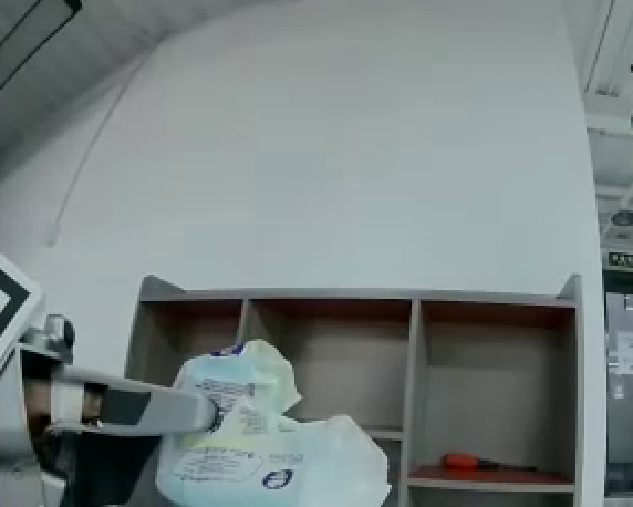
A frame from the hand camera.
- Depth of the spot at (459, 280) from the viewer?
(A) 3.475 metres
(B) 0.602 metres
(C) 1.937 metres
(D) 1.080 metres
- B
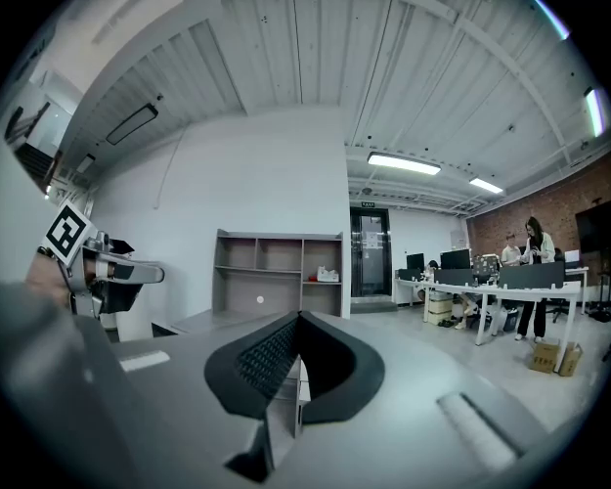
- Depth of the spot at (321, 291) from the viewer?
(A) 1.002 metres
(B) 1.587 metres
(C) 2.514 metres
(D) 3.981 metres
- A
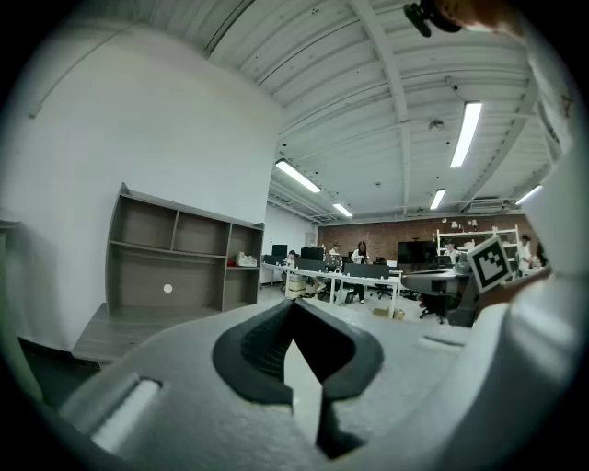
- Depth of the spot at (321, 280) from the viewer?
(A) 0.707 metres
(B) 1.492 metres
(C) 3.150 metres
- C
